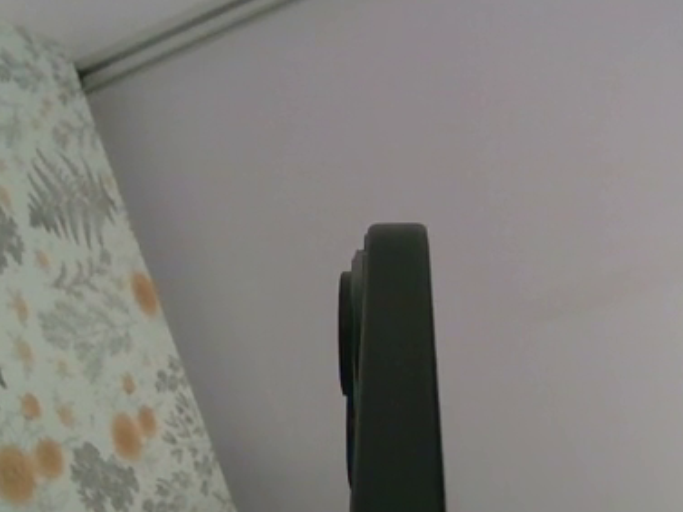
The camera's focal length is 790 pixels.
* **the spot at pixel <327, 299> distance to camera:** 850 millimetres.
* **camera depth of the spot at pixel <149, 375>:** 749 millimetres.
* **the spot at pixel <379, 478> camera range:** 67 millimetres.
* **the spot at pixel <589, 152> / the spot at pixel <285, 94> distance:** 326 millimetres.
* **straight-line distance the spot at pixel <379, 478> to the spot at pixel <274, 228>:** 799 millimetres.
